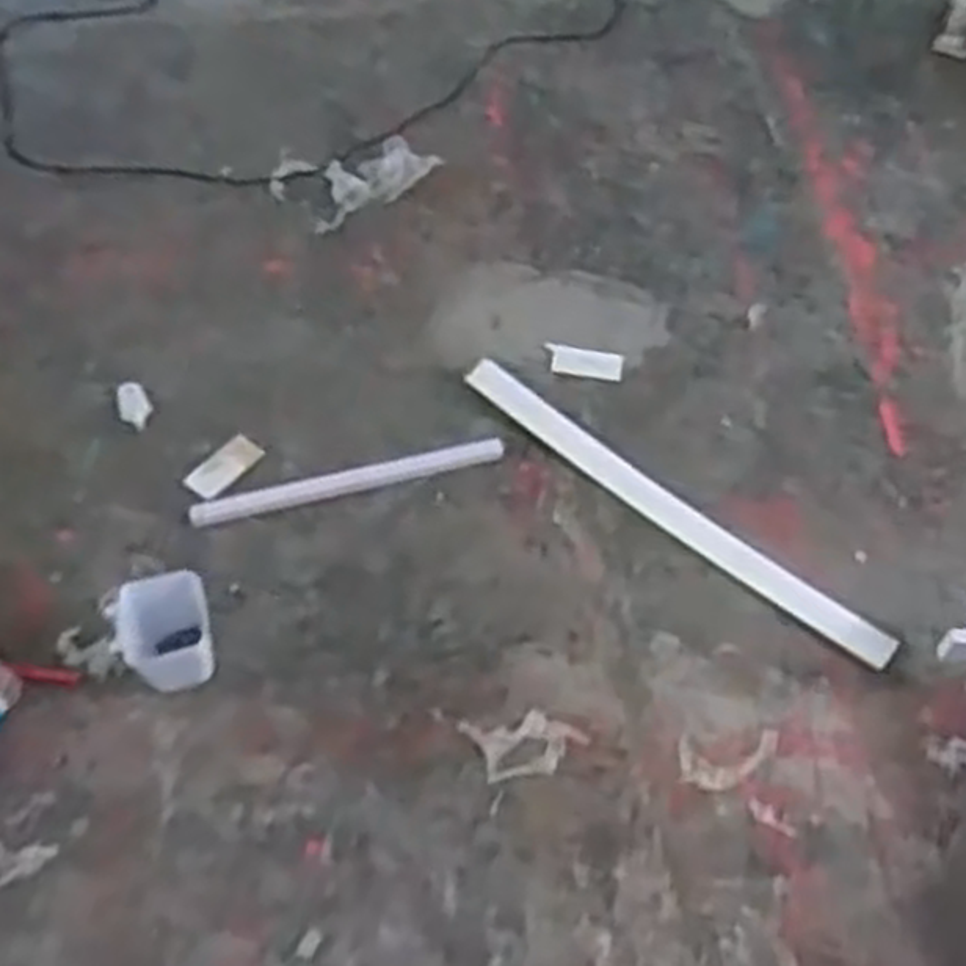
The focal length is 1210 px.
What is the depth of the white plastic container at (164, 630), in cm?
166.9
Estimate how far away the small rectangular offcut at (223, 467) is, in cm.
190.6
